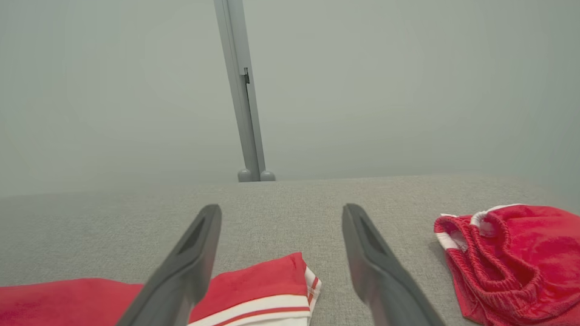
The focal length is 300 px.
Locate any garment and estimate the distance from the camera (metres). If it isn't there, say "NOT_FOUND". (x=245, y=301), 0.232 metres
